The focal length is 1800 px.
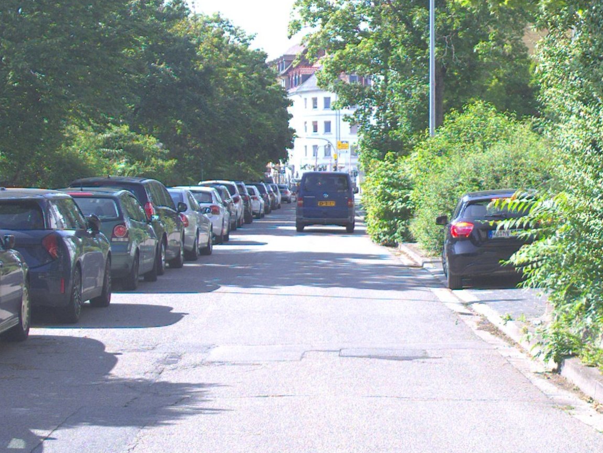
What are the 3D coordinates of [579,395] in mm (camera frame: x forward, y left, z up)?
(13517, -2094, -1259)

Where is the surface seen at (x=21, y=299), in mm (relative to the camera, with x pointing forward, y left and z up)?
(15888, 2462, -633)

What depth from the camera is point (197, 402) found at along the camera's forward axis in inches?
506

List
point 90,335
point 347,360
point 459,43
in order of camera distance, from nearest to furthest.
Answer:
point 347,360 < point 90,335 < point 459,43

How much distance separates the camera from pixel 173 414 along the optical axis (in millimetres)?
12121

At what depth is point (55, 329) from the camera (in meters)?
18.9

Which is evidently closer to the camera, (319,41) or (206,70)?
(206,70)

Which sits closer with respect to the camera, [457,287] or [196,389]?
[196,389]

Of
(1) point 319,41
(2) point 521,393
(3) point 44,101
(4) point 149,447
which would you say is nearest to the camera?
(4) point 149,447

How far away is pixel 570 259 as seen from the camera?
1578cm

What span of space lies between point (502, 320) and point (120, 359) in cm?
651

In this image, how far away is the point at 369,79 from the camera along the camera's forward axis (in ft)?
239

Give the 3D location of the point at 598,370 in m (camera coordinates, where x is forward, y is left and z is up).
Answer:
(13.93, -2.30, -1.11)

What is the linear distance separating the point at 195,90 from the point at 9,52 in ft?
94.0

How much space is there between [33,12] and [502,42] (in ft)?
61.1

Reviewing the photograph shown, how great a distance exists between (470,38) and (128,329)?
31355 mm

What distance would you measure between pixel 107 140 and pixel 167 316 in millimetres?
22909

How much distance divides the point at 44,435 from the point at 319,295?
13.8 meters

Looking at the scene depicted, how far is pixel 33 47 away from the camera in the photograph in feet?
94.2

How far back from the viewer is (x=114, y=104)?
117 feet

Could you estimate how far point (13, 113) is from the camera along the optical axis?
103ft

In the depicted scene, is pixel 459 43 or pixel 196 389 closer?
pixel 196 389

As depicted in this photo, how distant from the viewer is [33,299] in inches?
652
